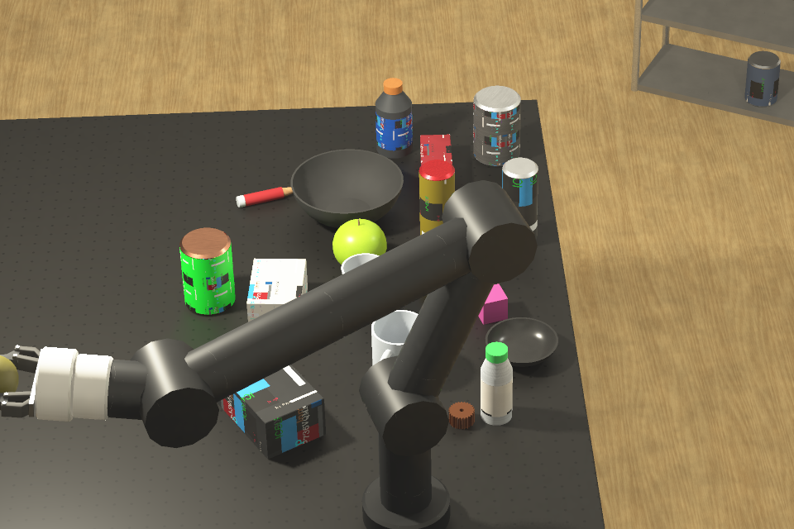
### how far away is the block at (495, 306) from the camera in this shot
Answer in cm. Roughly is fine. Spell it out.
three hundred twenty-three centimetres

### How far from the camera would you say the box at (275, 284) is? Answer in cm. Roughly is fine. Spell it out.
three hundred twenty-four centimetres

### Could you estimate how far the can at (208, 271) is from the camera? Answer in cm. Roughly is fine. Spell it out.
three hundred twenty-two centimetres

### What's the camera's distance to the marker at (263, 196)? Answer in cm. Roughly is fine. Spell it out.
three hundred forty-eight centimetres

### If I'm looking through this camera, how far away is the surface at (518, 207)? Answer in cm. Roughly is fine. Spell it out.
three hundred thirty-four centimetres

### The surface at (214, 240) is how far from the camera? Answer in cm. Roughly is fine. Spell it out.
three hundred twenty-three centimetres

